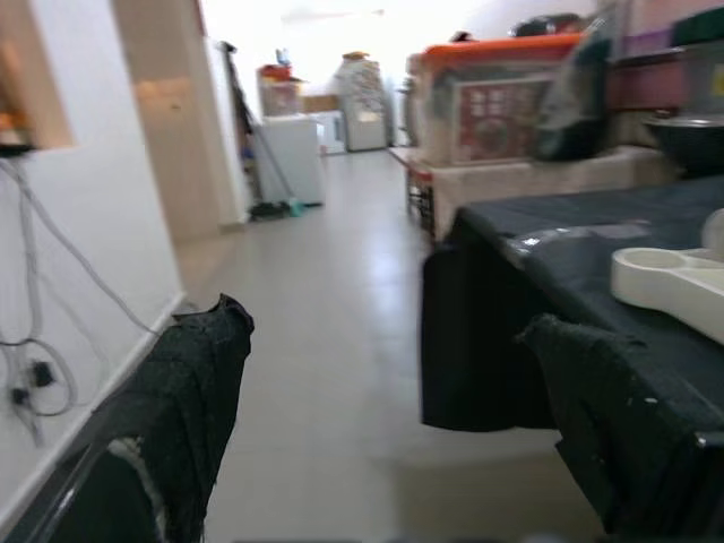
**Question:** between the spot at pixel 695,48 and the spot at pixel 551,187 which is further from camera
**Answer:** the spot at pixel 551,187

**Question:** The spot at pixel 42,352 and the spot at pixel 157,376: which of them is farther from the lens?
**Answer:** the spot at pixel 42,352

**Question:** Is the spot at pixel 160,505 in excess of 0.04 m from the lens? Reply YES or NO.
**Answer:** YES

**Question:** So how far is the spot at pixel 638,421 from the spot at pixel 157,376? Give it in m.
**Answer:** about 0.072 m

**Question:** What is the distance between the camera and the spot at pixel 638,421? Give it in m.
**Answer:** about 0.068 m

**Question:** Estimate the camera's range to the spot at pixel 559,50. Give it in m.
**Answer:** about 1.051 m

